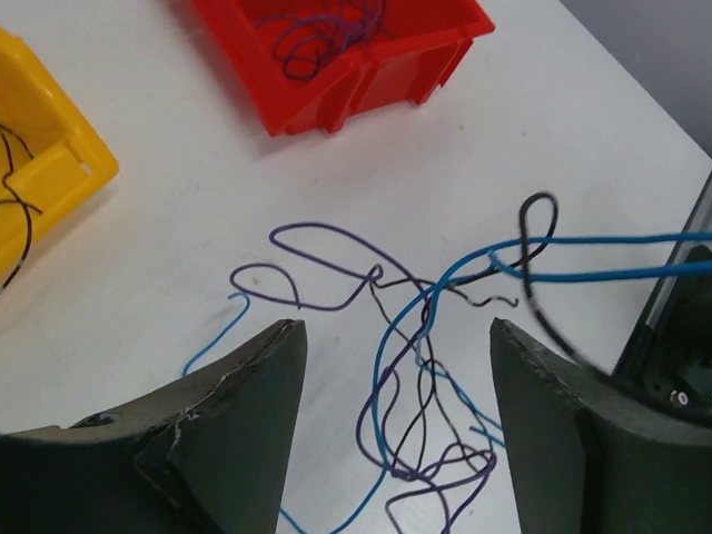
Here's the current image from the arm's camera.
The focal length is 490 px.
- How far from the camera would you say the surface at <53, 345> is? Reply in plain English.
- Relative to the camera, the surface at <53, 345> sits at a depth of 248 millimeters.
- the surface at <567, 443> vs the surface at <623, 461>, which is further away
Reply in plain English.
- In terms of distance to the camera, between the surface at <567, 443> and the surface at <623, 461> the larger belongs to the surface at <567, 443>.
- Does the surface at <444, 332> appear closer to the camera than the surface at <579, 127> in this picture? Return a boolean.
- true
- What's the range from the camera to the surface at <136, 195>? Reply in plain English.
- The camera depth at the surface at <136, 195> is 290 millimeters.
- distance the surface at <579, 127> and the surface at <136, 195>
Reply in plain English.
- Going straight from the surface at <579, 127> to the surface at <136, 195> covers 398 millimeters.
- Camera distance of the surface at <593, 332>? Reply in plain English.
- From the look of it, the surface at <593, 332> is 366 millimeters from the camera.
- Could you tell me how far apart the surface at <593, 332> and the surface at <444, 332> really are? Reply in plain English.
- Measured point to point, the surface at <593, 332> and the surface at <444, 332> are 136 millimeters apart.
